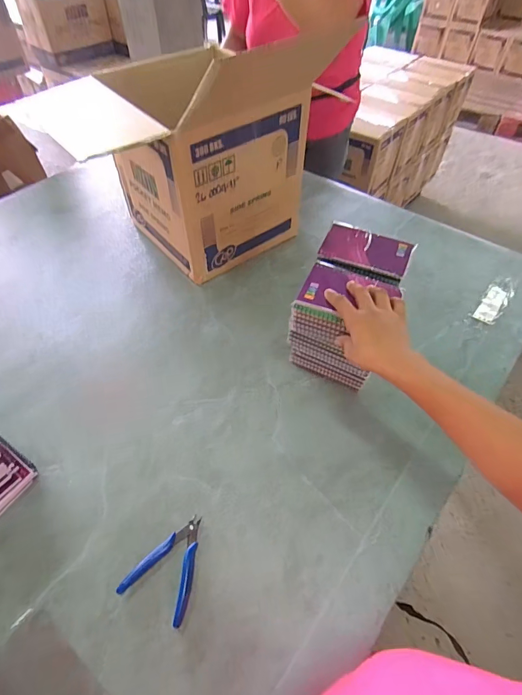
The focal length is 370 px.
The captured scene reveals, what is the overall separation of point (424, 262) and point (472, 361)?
0.235m

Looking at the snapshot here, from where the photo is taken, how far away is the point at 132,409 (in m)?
0.593

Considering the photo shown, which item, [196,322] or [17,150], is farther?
[17,150]

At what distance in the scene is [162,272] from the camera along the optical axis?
0.803m

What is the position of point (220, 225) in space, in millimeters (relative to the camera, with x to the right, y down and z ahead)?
(-77, -229, 706)

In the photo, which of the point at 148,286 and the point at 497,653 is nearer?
the point at 148,286

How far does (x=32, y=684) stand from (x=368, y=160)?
6.118 ft

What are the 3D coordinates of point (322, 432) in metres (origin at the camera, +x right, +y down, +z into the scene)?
(0.093, 0.134, 0.563)

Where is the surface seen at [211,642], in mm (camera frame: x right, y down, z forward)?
(-59, 346, 408)

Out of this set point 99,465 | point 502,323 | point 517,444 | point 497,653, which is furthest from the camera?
point 497,653

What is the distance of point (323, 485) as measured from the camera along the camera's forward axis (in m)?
0.517

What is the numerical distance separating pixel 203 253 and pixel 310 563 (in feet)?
1.835

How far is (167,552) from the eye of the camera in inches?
18.03

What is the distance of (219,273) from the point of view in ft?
2.609

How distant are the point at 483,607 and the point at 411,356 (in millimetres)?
1183

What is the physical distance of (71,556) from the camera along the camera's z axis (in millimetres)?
460

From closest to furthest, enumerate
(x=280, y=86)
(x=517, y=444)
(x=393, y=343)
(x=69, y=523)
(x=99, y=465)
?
(x=517, y=444) → (x=393, y=343) → (x=69, y=523) → (x=99, y=465) → (x=280, y=86)

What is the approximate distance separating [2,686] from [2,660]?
2.6cm

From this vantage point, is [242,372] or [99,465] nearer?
[99,465]

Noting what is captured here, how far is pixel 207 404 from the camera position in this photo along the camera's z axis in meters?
0.597

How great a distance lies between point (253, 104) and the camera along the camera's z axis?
60.6 centimetres

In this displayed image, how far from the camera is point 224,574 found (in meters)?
0.448

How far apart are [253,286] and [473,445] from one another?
0.514m
